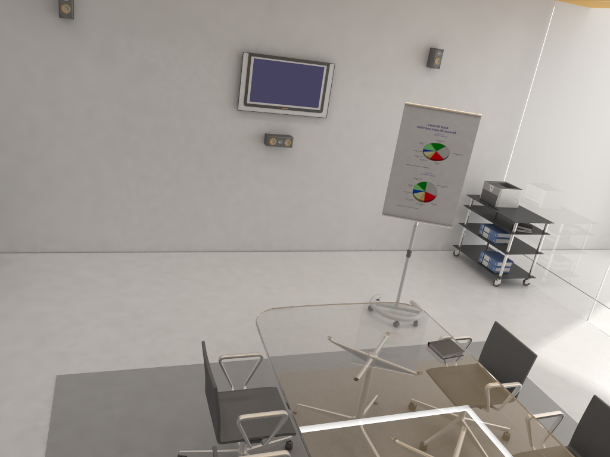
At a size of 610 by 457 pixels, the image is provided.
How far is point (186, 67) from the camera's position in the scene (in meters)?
5.27

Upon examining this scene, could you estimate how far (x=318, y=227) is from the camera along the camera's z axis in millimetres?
6471

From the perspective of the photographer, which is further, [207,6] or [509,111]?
[509,111]

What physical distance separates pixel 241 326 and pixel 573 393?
115 inches

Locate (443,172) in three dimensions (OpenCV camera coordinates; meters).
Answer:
(1.25, -0.50, 4.77)

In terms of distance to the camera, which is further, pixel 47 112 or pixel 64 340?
pixel 47 112

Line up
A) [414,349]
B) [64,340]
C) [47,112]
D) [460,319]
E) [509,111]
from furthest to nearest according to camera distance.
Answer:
[509,111] > [460,319] > [47,112] > [64,340] > [414,349]

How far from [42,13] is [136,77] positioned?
934 mm

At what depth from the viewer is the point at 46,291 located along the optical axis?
4.82 m

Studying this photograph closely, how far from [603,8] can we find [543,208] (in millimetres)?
2283

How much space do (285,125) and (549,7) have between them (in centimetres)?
352

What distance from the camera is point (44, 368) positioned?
3.86 meters

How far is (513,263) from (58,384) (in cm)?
542

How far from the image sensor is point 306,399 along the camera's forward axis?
284 cm

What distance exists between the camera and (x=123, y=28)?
4953 mm

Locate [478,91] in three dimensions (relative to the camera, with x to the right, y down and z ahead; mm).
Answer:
(2120, -1676, 6449)

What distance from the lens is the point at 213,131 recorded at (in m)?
5.60

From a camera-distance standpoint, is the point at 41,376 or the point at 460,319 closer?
the point at 41,376

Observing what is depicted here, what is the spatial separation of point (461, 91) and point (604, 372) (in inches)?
136

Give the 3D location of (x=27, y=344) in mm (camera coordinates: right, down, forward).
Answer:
(-2140, 899, 4077)

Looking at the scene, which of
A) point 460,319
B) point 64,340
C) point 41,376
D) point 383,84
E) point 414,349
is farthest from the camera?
point 383,84

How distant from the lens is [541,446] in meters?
2.76

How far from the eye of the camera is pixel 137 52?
16.6 ft
